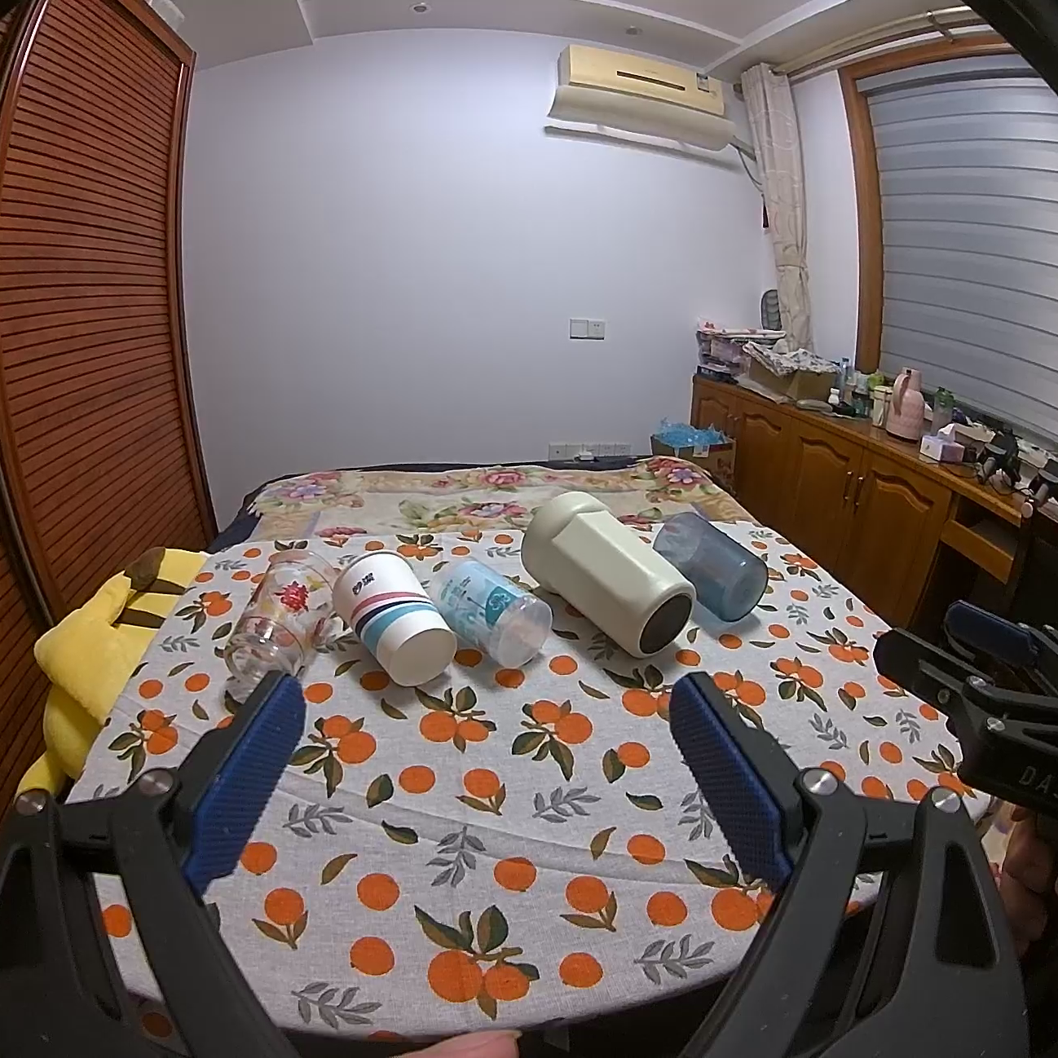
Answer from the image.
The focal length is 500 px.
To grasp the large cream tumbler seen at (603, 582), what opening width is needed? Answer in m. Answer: 0.07 m
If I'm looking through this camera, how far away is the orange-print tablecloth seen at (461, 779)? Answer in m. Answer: 0.26 m
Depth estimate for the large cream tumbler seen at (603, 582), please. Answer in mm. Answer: 356 mm
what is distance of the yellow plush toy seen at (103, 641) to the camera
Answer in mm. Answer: 445 mm
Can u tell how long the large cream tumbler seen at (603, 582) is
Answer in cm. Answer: 15 cm
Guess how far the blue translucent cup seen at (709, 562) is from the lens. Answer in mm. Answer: 402 mm
